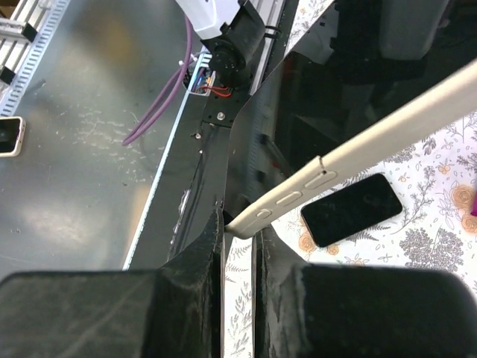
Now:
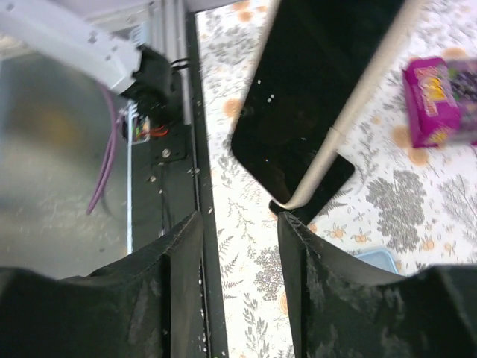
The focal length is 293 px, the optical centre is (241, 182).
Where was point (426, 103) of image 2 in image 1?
out of view
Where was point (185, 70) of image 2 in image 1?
[270, 40]
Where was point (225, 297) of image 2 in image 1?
[224, 277]
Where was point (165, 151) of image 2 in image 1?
[221, 114]
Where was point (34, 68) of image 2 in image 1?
out of view
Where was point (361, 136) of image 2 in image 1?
[421, 180]
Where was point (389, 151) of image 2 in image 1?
[443, 206]
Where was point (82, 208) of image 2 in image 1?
[120, 136]
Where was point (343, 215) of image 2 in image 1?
[370, 249]
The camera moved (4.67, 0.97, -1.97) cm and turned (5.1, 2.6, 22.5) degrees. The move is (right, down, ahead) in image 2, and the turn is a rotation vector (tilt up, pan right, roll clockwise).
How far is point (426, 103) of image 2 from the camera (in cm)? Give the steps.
Match in image 1: out of view, so can't triangulate
Depth ≈ 42.8 cm
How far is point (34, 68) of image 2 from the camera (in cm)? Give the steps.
Match in image 1: out of view, so can't triangulate
Depth ≈ 68.3 cm
